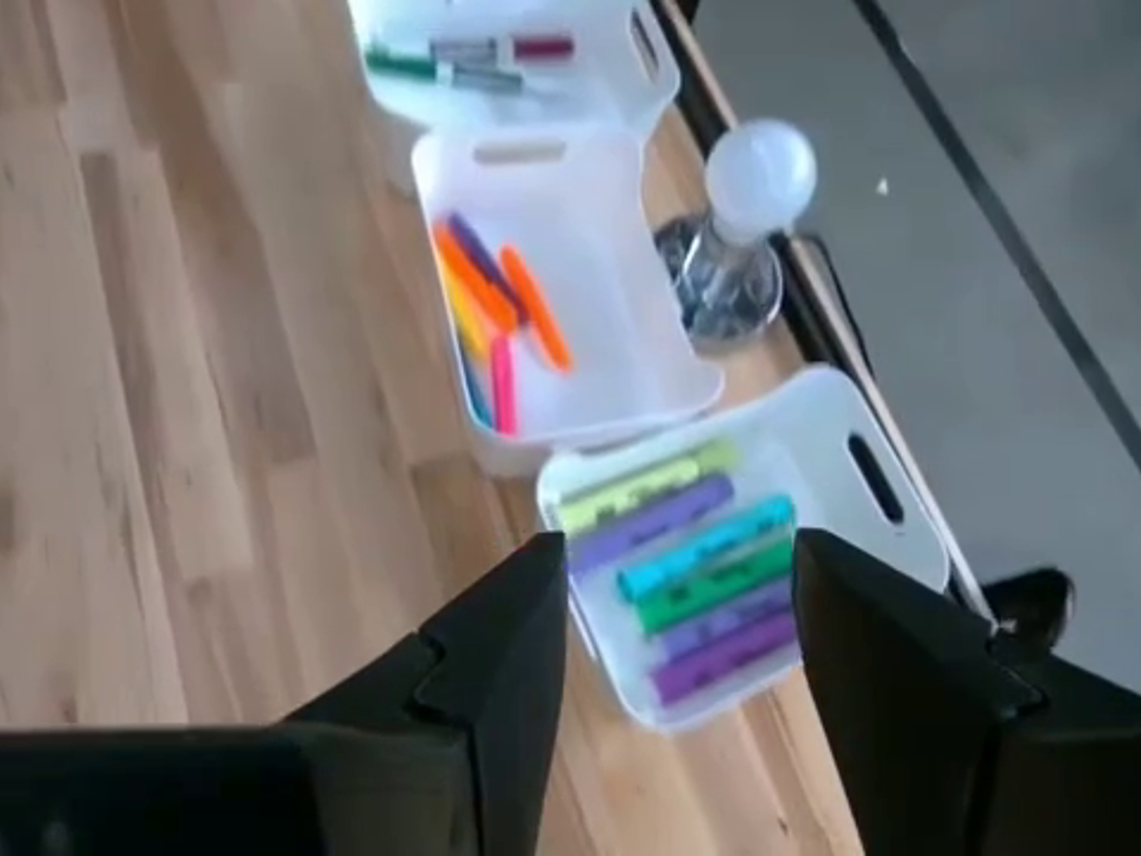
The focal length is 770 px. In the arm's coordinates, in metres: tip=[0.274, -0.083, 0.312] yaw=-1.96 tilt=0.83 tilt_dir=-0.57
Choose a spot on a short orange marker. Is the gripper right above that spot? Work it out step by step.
Short orange marker: at (483, 288)
Spot straight below the gripper: (519, 735)
Error right in the image ≈ -0.037 m
Error up in the image ≈ 0.259 m
Image right, in the arm's axes = (cos(yaw), sin(yaw)) = (cos(-1.96), sin(-1.96)) = (-0.379, -0.925)
Image up, in the arm's axes = (-sin(yaw), cos(yaw)) = (0.925, -0.379)
Move = error right × image right + error up × image up = -0.037 × (-0.379, -0.925) + 0.259 × (0.925, -0.379) = (0.254, -0.064) m
Target = tip + move = (0.274, -0.083) + (0.254, -0.064) = (0.528, -0.147) m
Distance to move = √(0.254² + (-0.064)²) = 0.262 m
Lined up (within 0.02 m)? 0.262 ≥ 0.02, so no
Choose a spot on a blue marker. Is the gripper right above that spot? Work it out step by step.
Blue marker: at (768, 514)
Spot straight below the gripper: (519, 735)
Error right in the image ≈ 0.139 m
Error up in the image ≈ 0.122 m
Image right, in the arm's axes = (cos(yaw), sin(yaw)) = (cos(-1.96), sin(-1.96)) = (-0.379, -0.925)
Image up, in the arm's axes = (-sin(yaw), cos(yaw)) = (0.925, -0.379)
Move = error right × image right + error up × image up = 0.139 × (-0.379, -0.925) + 0.122 × (0.925, -0.379) = (0.060, -0.175) m
Target = tip + move = (0.274, -0.083) + (0.060, -0.175) = (0.334, -0.258) m
Distance to move = √(0.060² + (-0.175)²) = 0.185 m
Lined up (within 0.02 m)? 0.185 ≥ 0.02, so no
